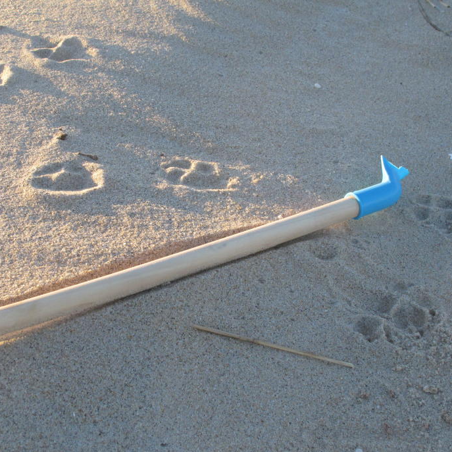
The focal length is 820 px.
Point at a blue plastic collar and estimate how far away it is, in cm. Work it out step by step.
Pixel: (381, 190)
Opposite edges: (354, 218), (403, 167)
Size in the image = √((403 − 354)² + (218 − 167)²) = 71 px
Physical size ≈ 7.0 cm
Distance from the camera = focal length × physical size / size in the image = 820 × 7.0 / 71 = 80.8 cm
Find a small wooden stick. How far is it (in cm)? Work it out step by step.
Pixel: (272, 345)
Opposite edges: (192, 326), (352, 366)
Size in the image = √((352 − 192)² + (366 − 326)²) = 165 px
Physical size ≈ 14.4 cm
Distance from the camera = focal length × physical size / size in the image = 820 × 14.4 / 165 = 71.6 cm
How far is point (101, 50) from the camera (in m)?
1.078
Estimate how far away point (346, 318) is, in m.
0.737
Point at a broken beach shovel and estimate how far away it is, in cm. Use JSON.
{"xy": [179, 261], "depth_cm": 72.3}
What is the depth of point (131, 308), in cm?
72.2
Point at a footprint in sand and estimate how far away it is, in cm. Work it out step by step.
Pixel: (396, 318)
Opposite edges: (355, 323), (436, 314)
Size in the image = √((436 − 355)² + (323 − 314)²) = 81 px
Physical size ≈ 7.3 cm
Distance from the camera = focal length × physical size / size in the image = 820 × 7.3 / 81 = 73.9 cm
